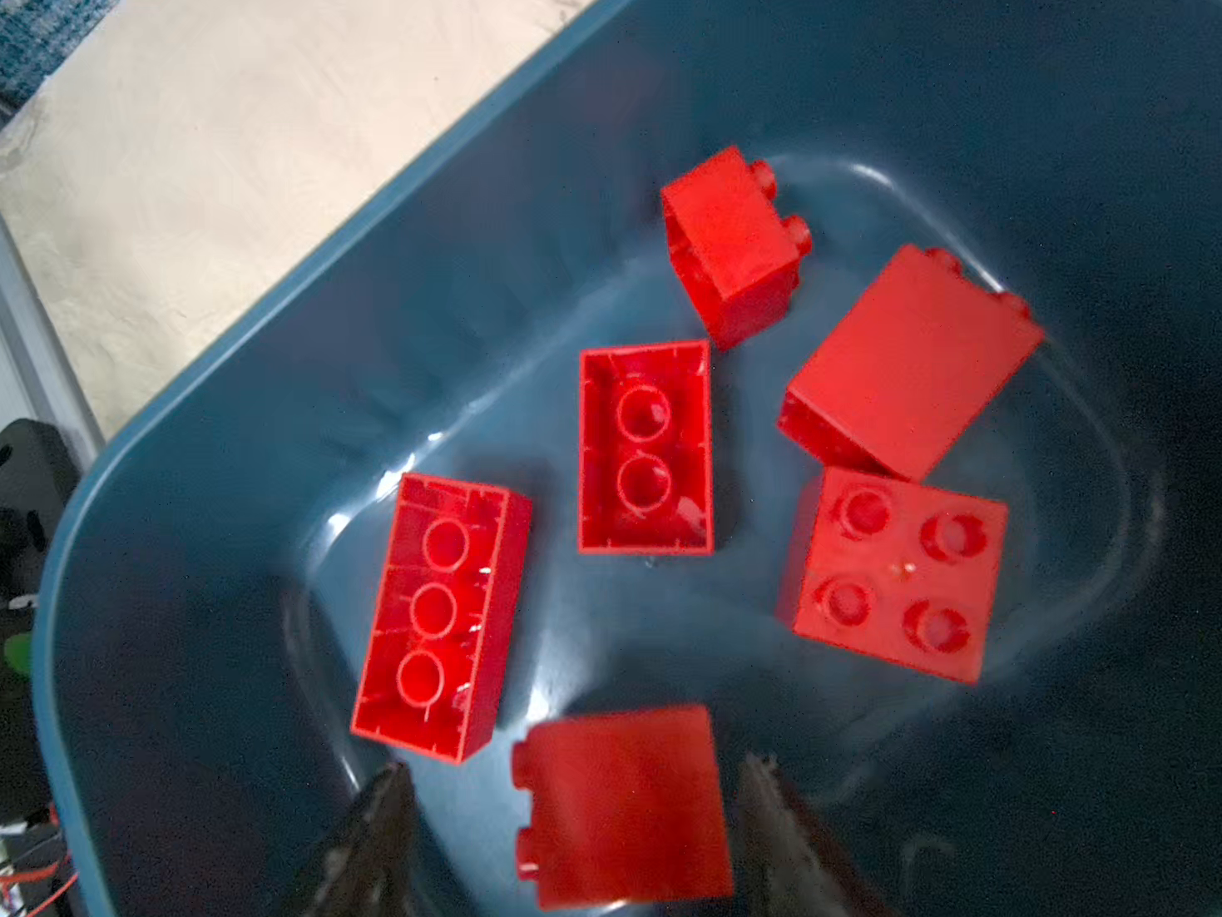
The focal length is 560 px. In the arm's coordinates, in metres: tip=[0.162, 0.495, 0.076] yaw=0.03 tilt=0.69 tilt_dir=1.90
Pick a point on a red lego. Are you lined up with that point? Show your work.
Red lego: pixel (621, 837)
Spot straight below the gripper: (607, 766)
Error right in the picture ≈ 0.004 m
Error up in the picture ≈ -0.012 m
Picture right, in the arm's axes = (cos(yaw), sin(yaw)) = (cos(0.03), sin(0.03)) = (1.000, 0.030)
Picture up, in the arm's axes = (-sin(yaw), cos(yaw)) = (-0.030, 1.000)
Move = error right × picture right + error up × picture up = 0.004 × (1.000, 0.030) + (-0.012) × (-0.030, 1.000) = (0.004, -0.012) m
Goal = tip + move = (0.162, 0.495) + (0.004, -0.012) = (0.166, 0.483) m
Distance to move = √(0.004² + (-0.012)²) = 0.013 m
Lined up (within 0.02 m)? 0.013 < 0.02, so yes
